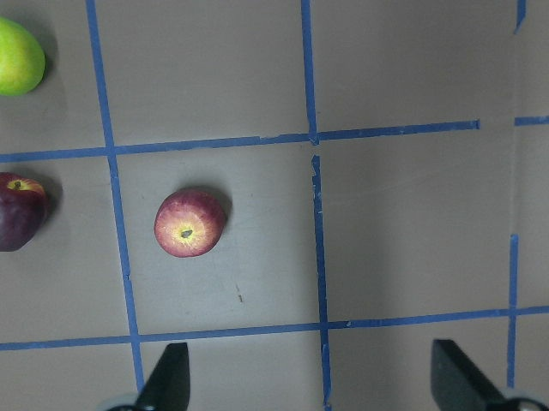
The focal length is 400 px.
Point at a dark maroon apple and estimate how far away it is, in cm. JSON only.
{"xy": [19, 211], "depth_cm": 42.2}
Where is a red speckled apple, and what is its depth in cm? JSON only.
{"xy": [190, 223], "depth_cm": 41.6}
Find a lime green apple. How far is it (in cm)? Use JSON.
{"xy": [17, 56], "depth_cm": 40.2}
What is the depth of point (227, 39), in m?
0.448
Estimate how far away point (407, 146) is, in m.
0.468
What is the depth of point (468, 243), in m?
0.488
